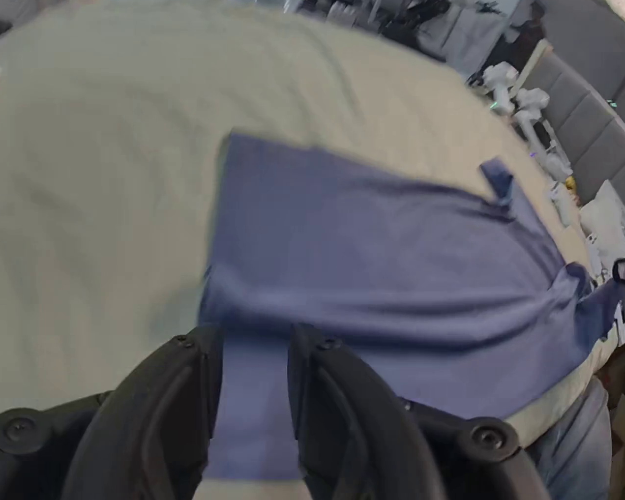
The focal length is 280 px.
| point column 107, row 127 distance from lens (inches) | 9.4 |
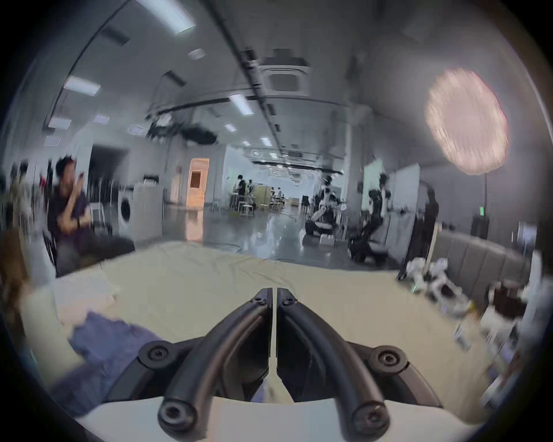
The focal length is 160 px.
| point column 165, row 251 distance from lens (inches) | 32.8 |
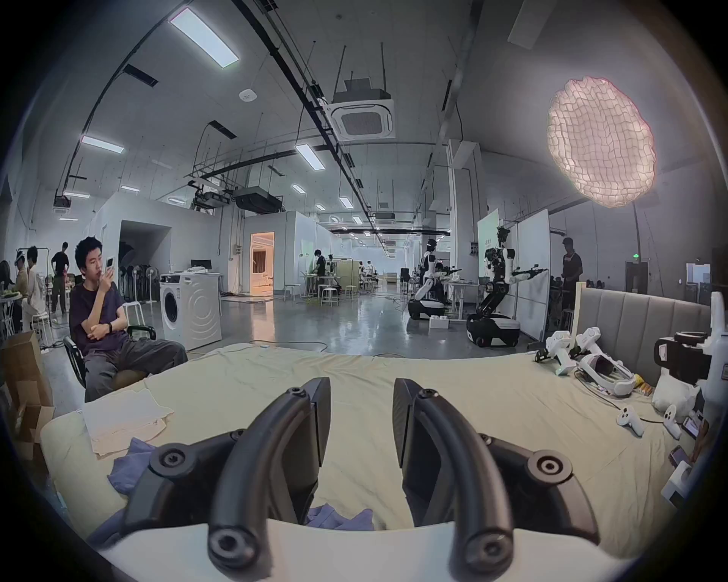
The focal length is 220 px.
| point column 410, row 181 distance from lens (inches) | 275.7 |
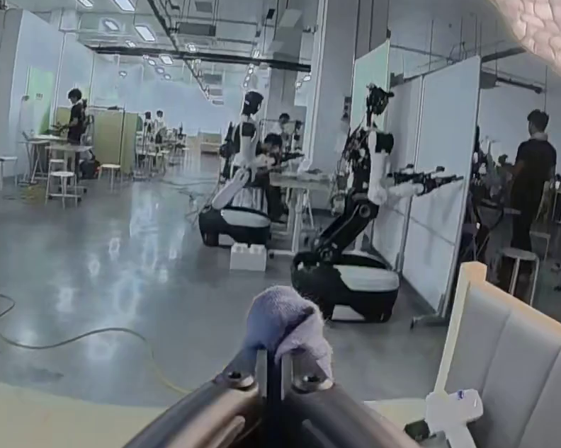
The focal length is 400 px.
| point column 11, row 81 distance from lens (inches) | 209.2 |
